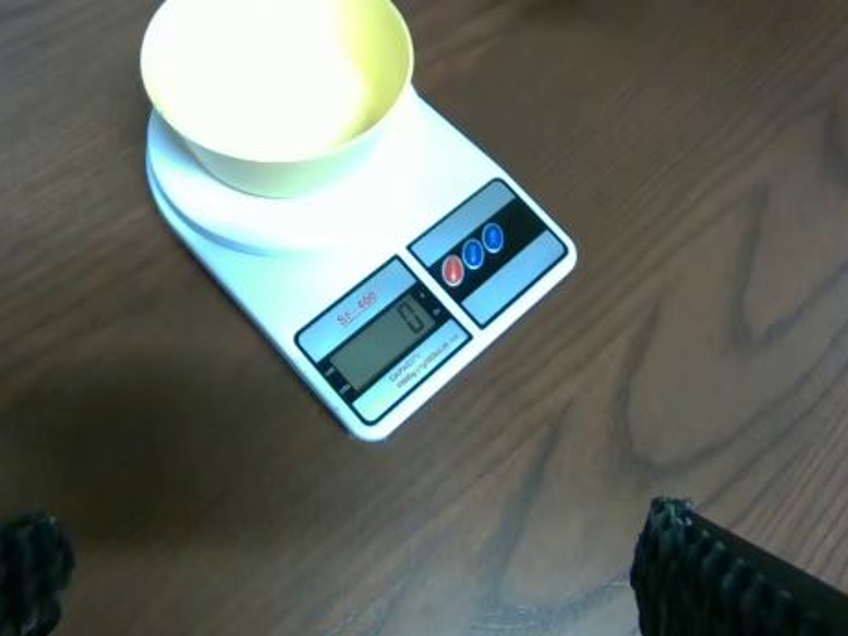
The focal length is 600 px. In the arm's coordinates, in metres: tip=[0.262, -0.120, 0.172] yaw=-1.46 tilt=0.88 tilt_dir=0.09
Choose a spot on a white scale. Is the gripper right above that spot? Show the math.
White scale: at (382, 270)
Where the gripper would land: (343, 581)
Error right in the picture ≈ 0.017 m
Error up in the picture ≈ 0.140 m
Picture right, in the arm's axes = (cos(yaw), sin(yaw)) = (cos(-1.46), sin(-1.46)) = (0.111, -0.994)
Picture up, in the arm's axes = (-sin(yaw), cos(yaw)) = (0.994, 0.111)
Move = error right × picture right + error up × picture up = 0.017 × (0.111, -0.994) + 0.140 × (0.994, 0.111) = (0.141, -0.001) m
Goal = tip + move = (0.262, -0.120) + (0.141, -0.001) = (0.403, -0.121) m
Distance to move = √(0.141² + (-0.001)²) = 0.141 m
Lined up (within 0.02 m)? 0.141 ≥ 0.02, so no
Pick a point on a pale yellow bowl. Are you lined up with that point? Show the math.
Pale yellow bowl: at (275, 74)
Where the gripper would land: (343, 581)
Error right in the picture ≈ -0.038 m
Error up in the picture ≈ 0.234 m
Picture right, in the arm's axes = (cos(yaw), sin(yaw)) = (cos(-1.46), sin(-1.46)) = (0.111, -0.994)
Picture up, in the arm's axes = (-sin(yaw), cos(yaw)) = (0.994, 0.111)
Move = error right × picture right + error up × picture up = -0.038 × (0.111, -0.994) + 0.234 × (0.994, 0.111) = (0.228, 0.064) m
Goal = tip + move = (0.262, -0.120) + (0.228, 0.064) = (0.490, -0.056) m
Distance to move = √(0.228² + 0.064²) = 0.237 m
Lined up (within 0.02 m)? 0.237 ≥ 0.02, so no
